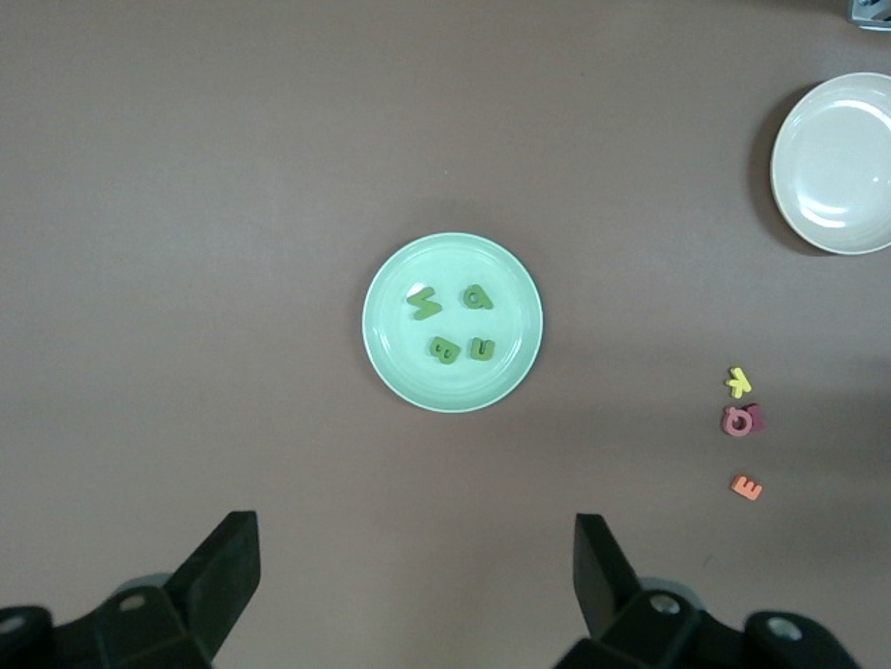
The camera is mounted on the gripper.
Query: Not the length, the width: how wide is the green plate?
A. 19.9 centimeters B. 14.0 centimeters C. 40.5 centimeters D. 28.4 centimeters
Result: A.
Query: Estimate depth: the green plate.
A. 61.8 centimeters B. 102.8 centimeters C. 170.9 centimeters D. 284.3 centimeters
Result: A.
